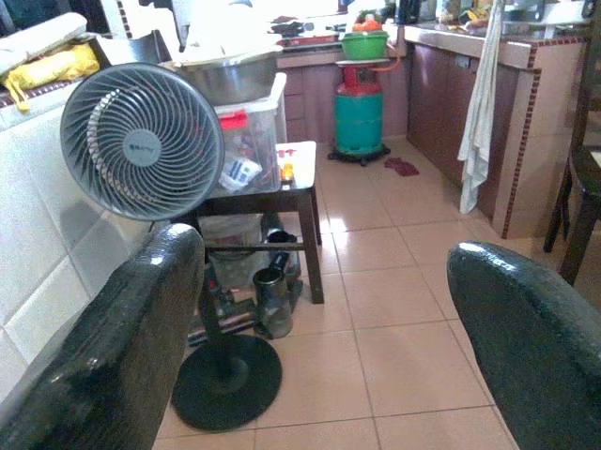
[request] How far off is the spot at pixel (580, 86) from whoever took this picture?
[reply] 112.4 cm
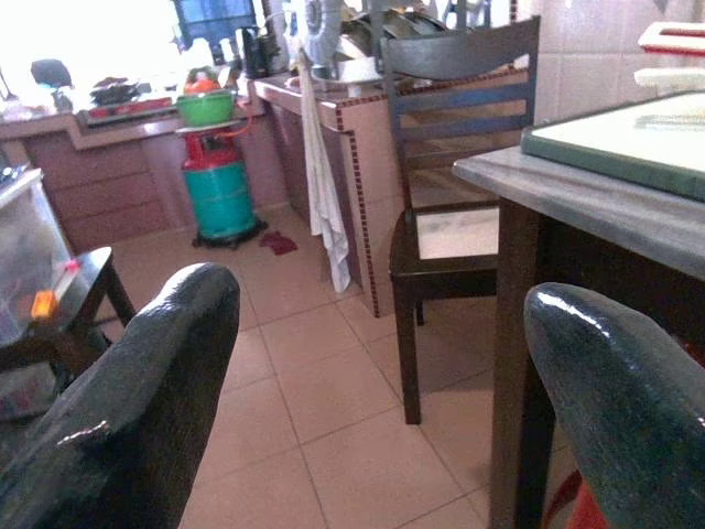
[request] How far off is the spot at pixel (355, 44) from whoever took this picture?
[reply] 115.2 cm
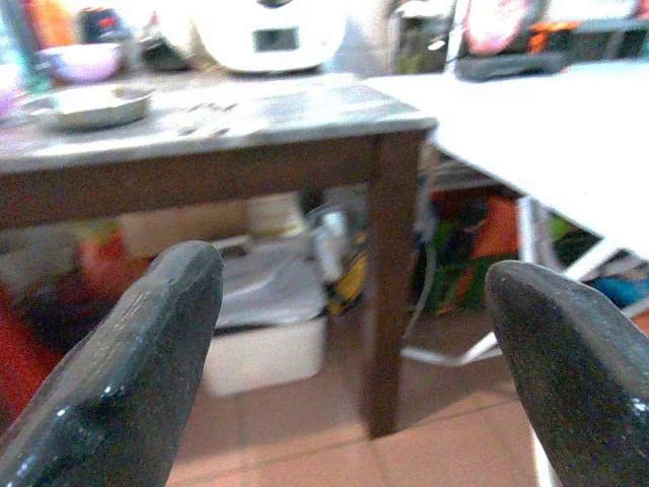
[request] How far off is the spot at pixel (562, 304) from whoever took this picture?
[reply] 7.5 cm
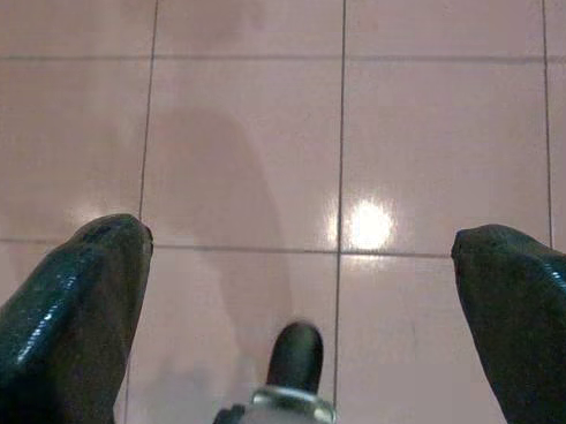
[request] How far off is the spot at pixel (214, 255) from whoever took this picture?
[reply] 66.9 cm
